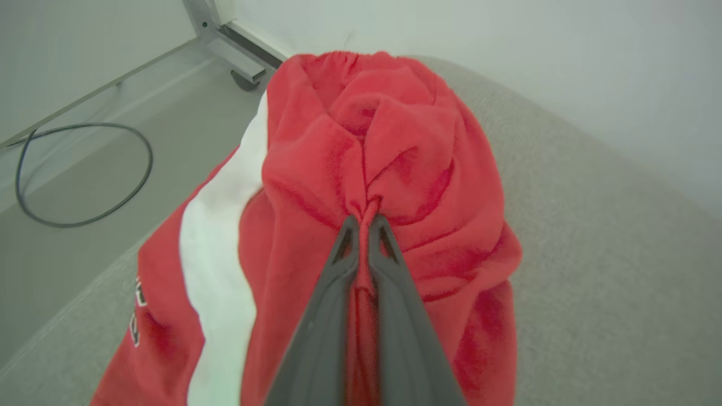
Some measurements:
Out of the spot at pixel (442, 33) and the spot at pixel (607, 85), closest to the camera is the spot at pixel (607, 85).
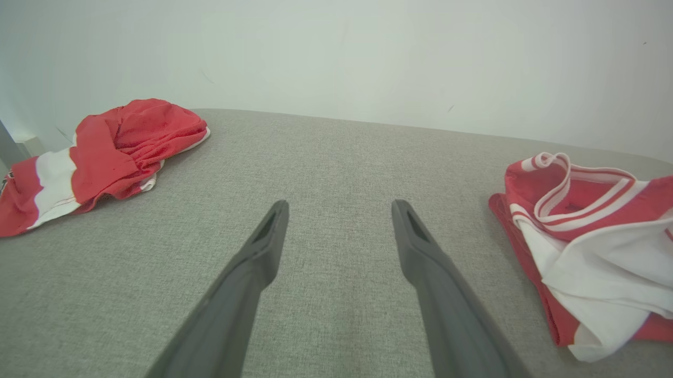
Out of the spot at pixel (547, 271) and the spot at pixel (240, 200), closest to the camera is the spot at pixel (547, 271).
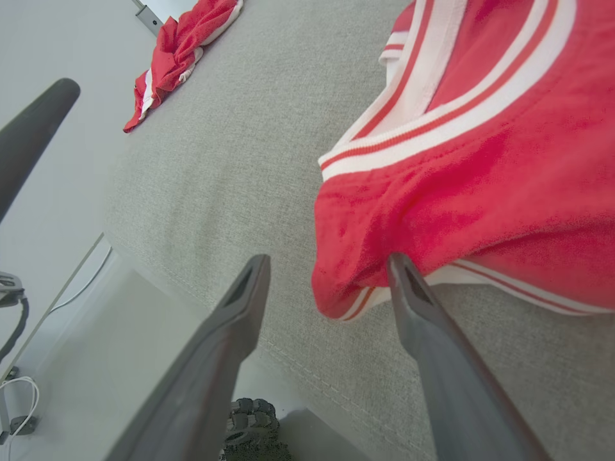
Out of the spot at pixel (412, 179) and the spot at pixel (377, 371), closest to the camera is the spot at pixel (412, 179).
